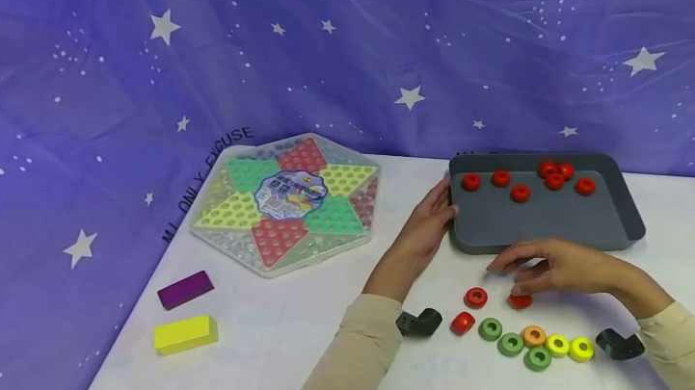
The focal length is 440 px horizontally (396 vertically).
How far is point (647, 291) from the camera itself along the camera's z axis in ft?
1.316

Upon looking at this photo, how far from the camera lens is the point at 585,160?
0.643m

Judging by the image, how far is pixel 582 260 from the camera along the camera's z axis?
43.5 centimetres

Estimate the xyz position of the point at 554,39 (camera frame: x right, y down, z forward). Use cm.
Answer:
(24.1, -20.5, 48.6)

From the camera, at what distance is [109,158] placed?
22.64 inches

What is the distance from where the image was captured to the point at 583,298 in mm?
531

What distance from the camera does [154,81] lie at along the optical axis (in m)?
0.621

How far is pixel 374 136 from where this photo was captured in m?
0.753

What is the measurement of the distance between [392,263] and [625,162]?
1.443 ft

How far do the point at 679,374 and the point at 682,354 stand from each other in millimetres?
23

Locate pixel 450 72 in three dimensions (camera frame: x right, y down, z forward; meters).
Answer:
(0.139, -0.186, 0.589)

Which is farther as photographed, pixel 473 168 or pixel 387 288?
pixel 473 168

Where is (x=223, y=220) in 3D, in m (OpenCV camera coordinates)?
(-0.172, 0.041, 0.676)

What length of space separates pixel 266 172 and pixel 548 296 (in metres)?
0.470

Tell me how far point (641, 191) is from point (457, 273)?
0.361 metres

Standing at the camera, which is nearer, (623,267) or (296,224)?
(623,267)

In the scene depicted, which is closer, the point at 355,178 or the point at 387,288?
the point at 387,288

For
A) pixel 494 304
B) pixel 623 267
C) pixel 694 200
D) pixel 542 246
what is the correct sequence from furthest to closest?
pixel 694 200 > pixel 494 304 > pixel 542 246 > pixel 623 267

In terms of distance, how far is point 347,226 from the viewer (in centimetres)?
65.8

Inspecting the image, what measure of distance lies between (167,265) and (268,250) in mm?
134

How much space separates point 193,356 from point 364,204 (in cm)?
30.3

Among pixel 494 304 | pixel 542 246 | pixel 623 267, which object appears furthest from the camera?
pixel 494 304

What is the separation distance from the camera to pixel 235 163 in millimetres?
763
